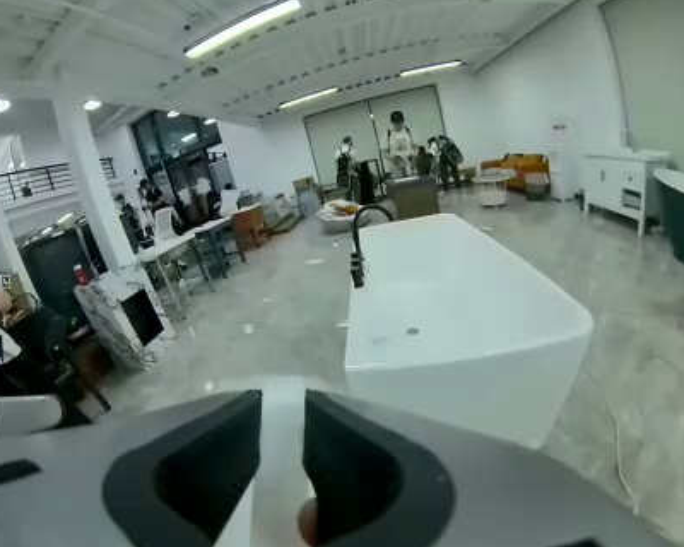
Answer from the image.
The direct distance between the surface at column 505, row 115 and the surface at column 241, row 347 works out to six hundred twenty-nine centimetres.
The distance between the lens and the surface at column 241, row 347 is one hundred seventy-nine centimetres.
The surface at column 115, row 229 is at a depth of one hundred eighty-two centimetres.
Comparing how far the surface at column 130, row 303 and the surface at column 235, row 286 are from the camera, the farther is the surface at column 235, row 286.
In camera coordinates, the surface at column 505, row 115 has a depth of four hundred fifty-eight centimetres.
The Euclidean distance from the surface at column 115, row 229 to the surface at column 130, row 303 measures eighty-seven centimetres.
